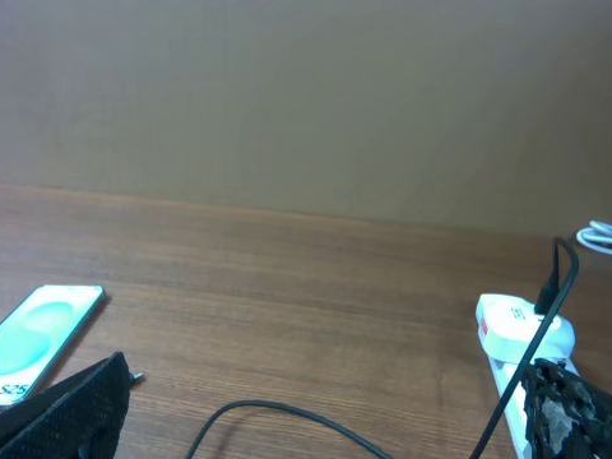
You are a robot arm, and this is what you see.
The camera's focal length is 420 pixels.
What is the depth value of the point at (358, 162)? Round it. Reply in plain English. The point at (358, 162) sits about 60 centimeters away.
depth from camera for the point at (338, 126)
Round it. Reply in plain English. 58 centimeters from the camera.
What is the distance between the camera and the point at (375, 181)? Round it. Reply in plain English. I'd estimate 60 centimeters.
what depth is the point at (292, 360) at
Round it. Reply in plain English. 36 centimeters or so.
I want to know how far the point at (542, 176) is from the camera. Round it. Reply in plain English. Maybe 56 centimeters.
